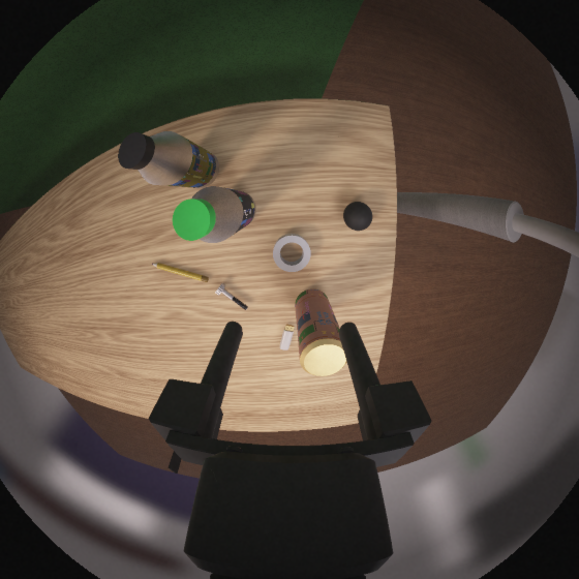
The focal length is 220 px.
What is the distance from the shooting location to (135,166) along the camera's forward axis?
0.116 m

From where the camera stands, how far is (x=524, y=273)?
1.285 m

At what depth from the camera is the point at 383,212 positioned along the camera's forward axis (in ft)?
0.921

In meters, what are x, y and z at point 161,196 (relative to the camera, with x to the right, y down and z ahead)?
(-0.191, -0.139, 0.262)

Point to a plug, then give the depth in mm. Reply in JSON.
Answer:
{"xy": [286, 337], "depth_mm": 349}

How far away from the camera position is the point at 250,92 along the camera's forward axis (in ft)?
1.730

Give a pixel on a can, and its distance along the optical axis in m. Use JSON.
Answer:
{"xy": [317, 334], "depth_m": 0.216}

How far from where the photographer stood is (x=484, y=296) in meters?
1.368

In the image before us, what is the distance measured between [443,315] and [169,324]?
71.60 inches

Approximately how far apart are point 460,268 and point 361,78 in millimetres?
1474

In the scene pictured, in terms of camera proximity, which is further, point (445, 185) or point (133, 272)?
point (445, 185)

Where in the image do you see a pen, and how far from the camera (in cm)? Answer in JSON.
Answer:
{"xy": [181, 272], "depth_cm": 30.2}

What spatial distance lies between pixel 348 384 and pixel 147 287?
1.433 feet

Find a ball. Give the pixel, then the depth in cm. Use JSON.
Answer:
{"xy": [358, 216], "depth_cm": 24.7}

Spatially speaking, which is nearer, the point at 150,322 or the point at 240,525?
the point at 240,525

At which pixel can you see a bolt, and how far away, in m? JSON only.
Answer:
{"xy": [231, 296], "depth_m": 0.315}

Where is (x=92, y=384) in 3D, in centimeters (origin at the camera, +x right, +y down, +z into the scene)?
(-64.7, 31.1, 44.6)

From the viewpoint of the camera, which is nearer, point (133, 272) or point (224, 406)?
point (133, 272)

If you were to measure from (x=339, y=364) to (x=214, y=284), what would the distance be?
0.714 ft

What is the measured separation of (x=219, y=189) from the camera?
16.4 centimetres

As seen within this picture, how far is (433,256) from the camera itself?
4.036 feet

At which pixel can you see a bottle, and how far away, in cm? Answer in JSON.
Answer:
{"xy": [203, 216], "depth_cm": 13.3}

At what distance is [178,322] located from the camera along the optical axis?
1.138 feet
